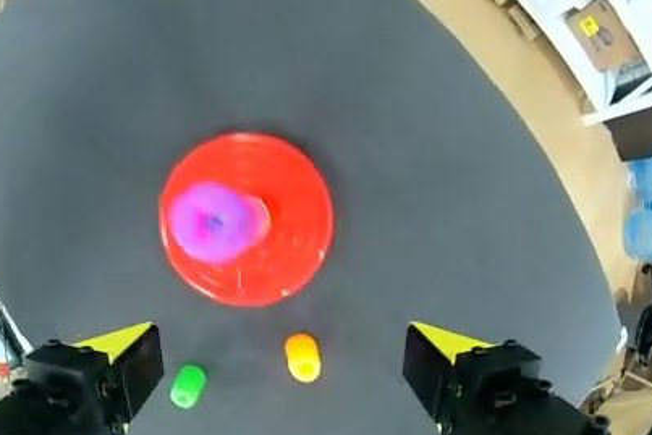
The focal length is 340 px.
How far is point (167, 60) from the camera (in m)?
0.34
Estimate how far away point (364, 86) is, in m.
0.35
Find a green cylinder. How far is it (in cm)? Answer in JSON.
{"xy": [190, 382], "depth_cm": 30.2}
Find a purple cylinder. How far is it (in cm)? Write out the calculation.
Location: (214, 220)
Endpoints: (172, 204), (254, 242)
Size in pixels = sqrt((254 - 172)^2 + (242 - 204)^2) = 90 px
True size: about 3.8 cm
Depth = focal length * true size / size in pixels = 340 * 3.8 / 90 = 14.4 cm
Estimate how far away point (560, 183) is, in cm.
36.8
